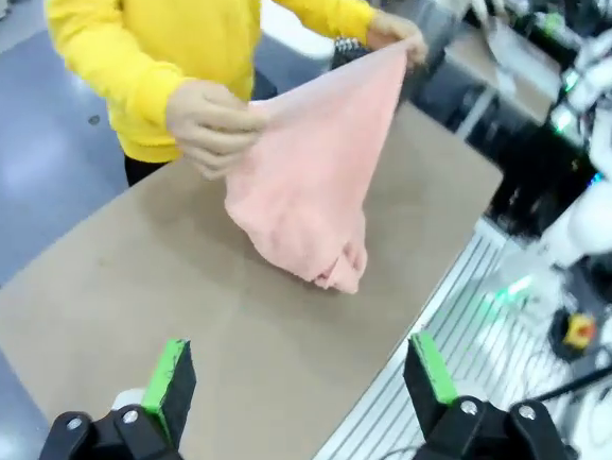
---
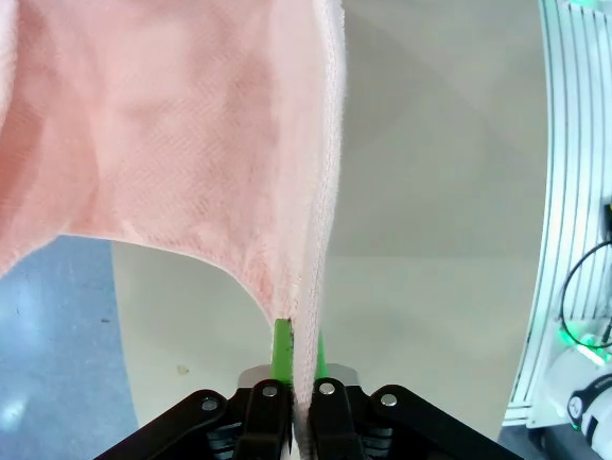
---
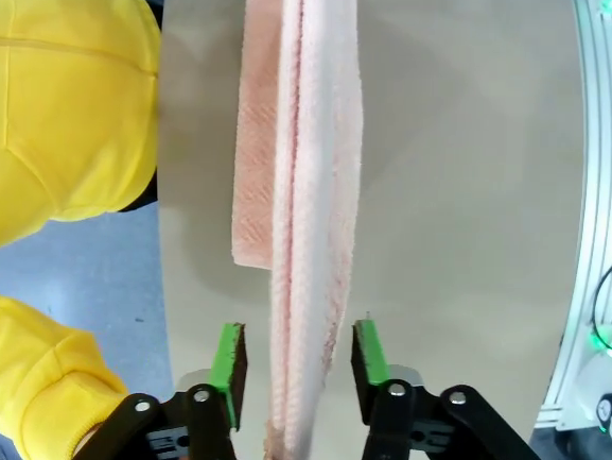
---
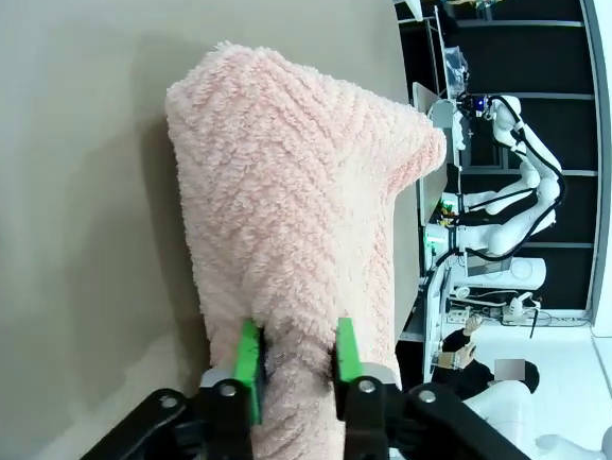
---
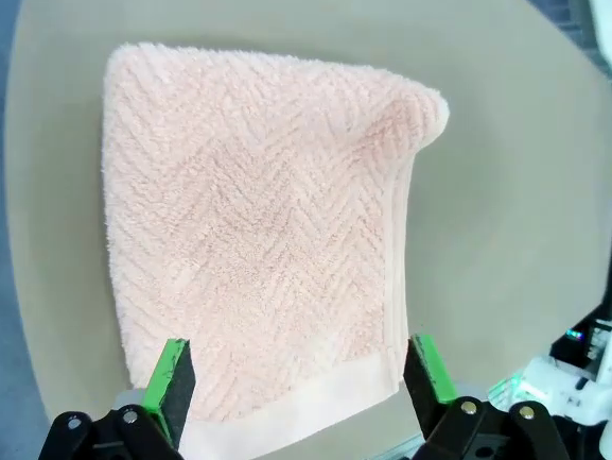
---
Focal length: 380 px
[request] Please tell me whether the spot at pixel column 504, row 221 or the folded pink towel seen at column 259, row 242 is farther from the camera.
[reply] The spot at pixel column 504, row 221
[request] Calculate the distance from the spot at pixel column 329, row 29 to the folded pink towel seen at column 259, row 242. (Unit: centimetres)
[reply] Approximately 17.9 cm
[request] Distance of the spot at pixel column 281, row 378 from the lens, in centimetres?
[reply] Approximately 28.6 cm
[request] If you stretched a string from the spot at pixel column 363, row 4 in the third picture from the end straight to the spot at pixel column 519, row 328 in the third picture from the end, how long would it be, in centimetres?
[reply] Approximately 48.7 cm
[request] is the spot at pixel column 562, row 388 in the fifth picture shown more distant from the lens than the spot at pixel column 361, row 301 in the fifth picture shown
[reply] Yes
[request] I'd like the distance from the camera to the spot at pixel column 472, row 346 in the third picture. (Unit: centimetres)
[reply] Approximately 48.6 cm
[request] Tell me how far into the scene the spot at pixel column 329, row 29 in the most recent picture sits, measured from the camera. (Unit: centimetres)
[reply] Approximately 28.1 cm
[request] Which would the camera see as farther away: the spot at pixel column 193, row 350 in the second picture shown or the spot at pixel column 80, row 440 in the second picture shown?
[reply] The spot at pixel column 80, row 440 in the second picture shown
